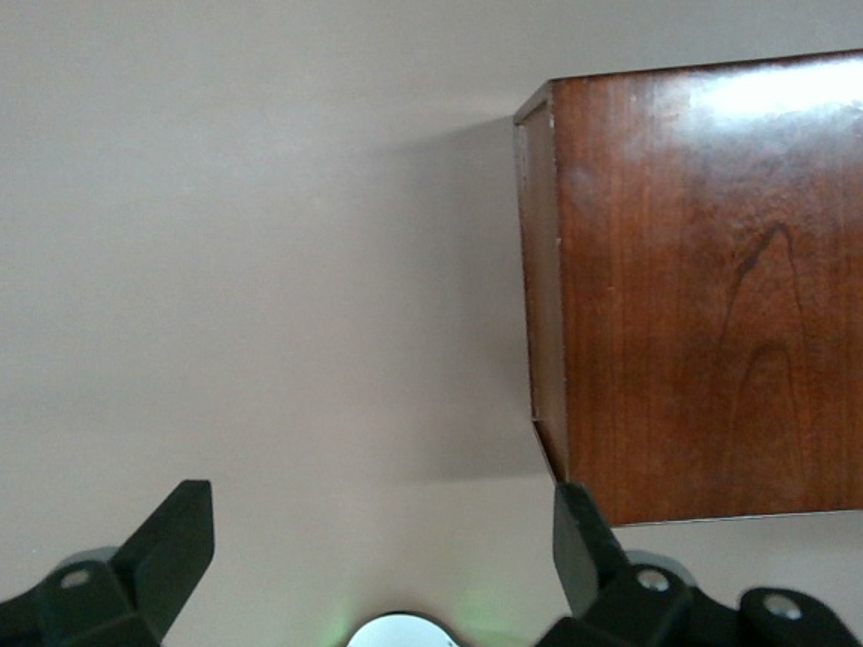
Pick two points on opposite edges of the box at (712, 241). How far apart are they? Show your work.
Actual size ≈ 34.0 cm
Edges: (702, 66), (730, 515)
Size in pixels = √((730 − 702)² + (515 − 66)²) = 450 px
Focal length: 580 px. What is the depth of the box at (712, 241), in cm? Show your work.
Depth = focal length × actual size ÷ size in pixels = 580 × 34.0 ÷ 450 = 43.8 cm
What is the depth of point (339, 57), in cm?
60.8
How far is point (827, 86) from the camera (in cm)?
39.6
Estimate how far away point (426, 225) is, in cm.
63.5
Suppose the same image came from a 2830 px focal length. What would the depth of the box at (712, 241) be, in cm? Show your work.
Depth = focal length × actual size ÷ size in pixels = 2830 × 34.0 ÷ 450 = 213.8 cm
